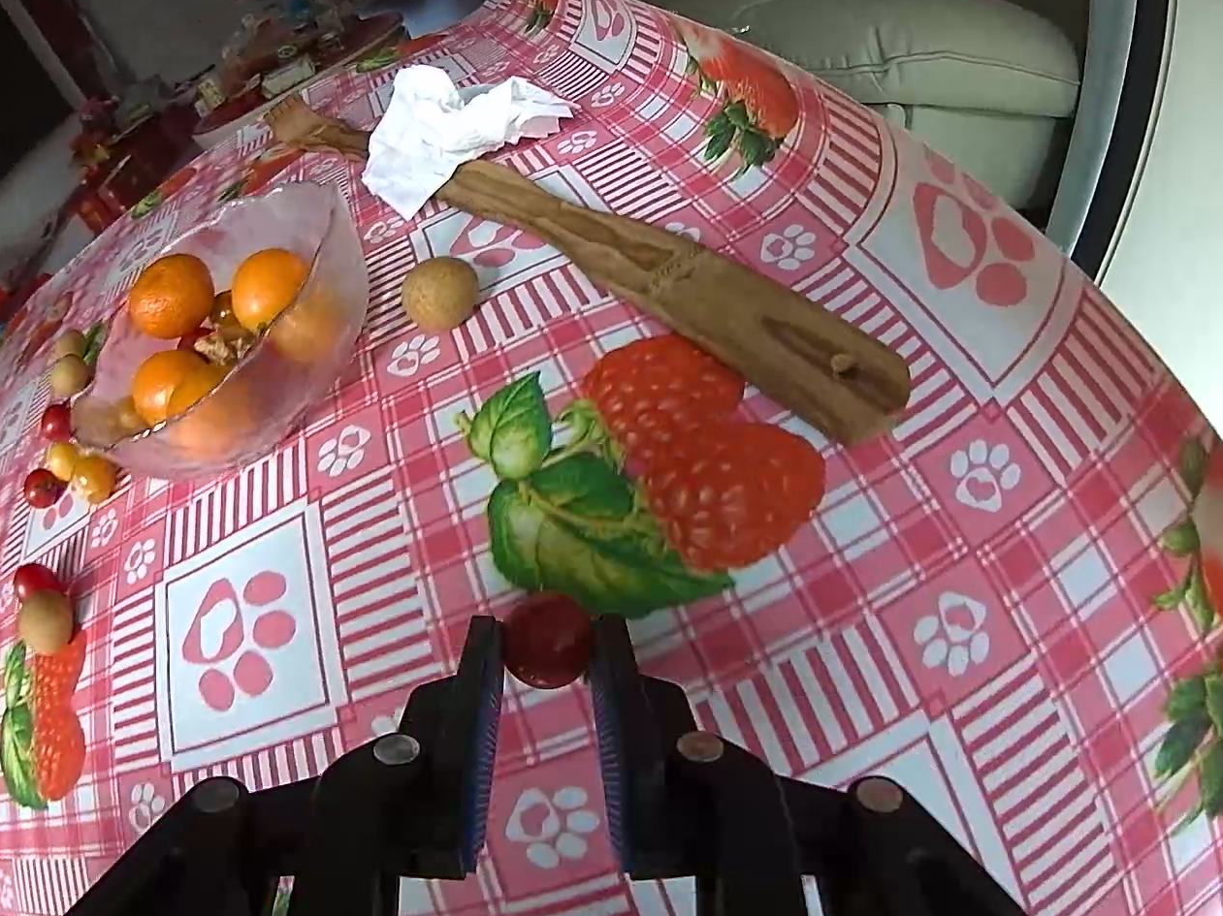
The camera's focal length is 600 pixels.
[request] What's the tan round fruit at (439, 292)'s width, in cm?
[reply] 2.6
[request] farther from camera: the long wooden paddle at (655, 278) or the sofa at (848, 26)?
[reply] sofa
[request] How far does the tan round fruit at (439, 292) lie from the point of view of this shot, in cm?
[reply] 18.2
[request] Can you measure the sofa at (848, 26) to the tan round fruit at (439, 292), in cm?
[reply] 54.0
